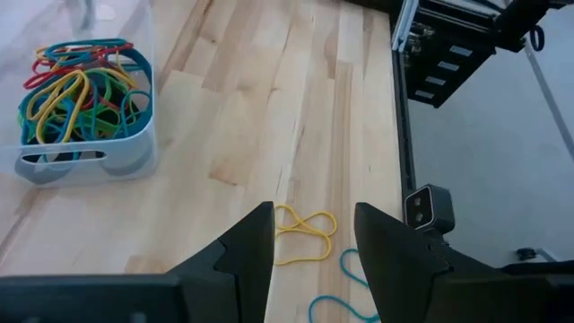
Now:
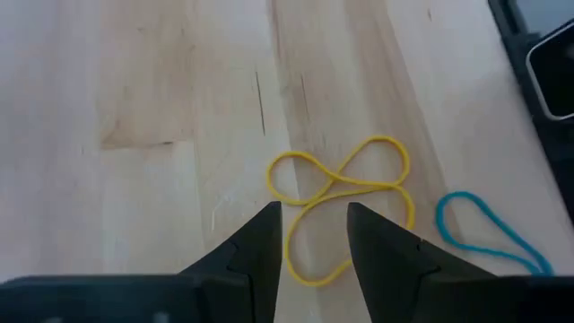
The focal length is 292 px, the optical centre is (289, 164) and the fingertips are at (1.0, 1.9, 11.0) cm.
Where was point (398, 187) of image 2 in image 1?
[327, 237]
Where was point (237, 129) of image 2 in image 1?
[265, 188]
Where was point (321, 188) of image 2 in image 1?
[292, 225]
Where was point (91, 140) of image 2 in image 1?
[205, 172]
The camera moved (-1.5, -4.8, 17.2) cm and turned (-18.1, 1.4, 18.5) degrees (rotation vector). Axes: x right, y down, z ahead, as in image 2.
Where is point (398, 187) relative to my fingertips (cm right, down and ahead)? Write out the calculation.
In image 1: (327, 237)
Lens distortion: small
Without the rotation = (327, 237) rotated by (18.1, -1.4, -18.5) degrees = (325, 131)
Parallax in x = 325 - 398 = -73 px
Pixels from centre = 325 - 289 = 36 px
Depth = (focal length * move right - pixels from centre * move ahead) / parallax = (292 * (-1.5) - 36 * 17.2) / (-73) = (-438 - 619.2) / (-73) = -1057.2 / (-73) = 14.5 cm
Right of the camera = (x - centre x) * depth / focal length = (398 - 289) * 14.5 / 292 = 5.4 cm
Down from the camera = (y - centre y) * depth / focal length = (187 - 164) * 14.5 / 292 = 1.1 cm
From the fingertips = (right, down, depth) - fingertips = (5.4, 1.1, 14.5) - (1.0, 1.9, 11.0) = (4.4, -0.8, 3.5) cm
If I closed now, would that point be between the fingertips? no
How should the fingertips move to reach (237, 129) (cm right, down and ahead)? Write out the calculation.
In image 1: (265, 188)
Lens distortion: small
Without the rotation = (265, 188) rotated by (18.1, -1.4, -18.5) degrees = (251, 104)
Parallax in y = 104 - 129 = -25 px
Pixels from centre = 104 - 164 = -60 px
Depth = (focal length * move down - pixels from centre * move ahead) / parallax = (292 * (-4.8) - (-60) * 17.2) / (-25) = (-1401.6 - (-1032)) / (-25) = -369.6 / (-25) = 14.8 cm
Right of the camera = (x - centre x) * depth / focal length = (237 - 289) * 14.8 / 292 = -2.6 cm
Down from the camera = (y - centre y) * depth / focal length = (129 - 164) * 14.8 / 292 = -1.8 cm
From the fingertips = (right, down, depth) - fingertips = (-2.6, -1.8, 14.8) - (1.0, 1.9, 11.0) = (-3.6, -3.7, 3.8) cm
If I closed now, would that point be between the fingertips? no
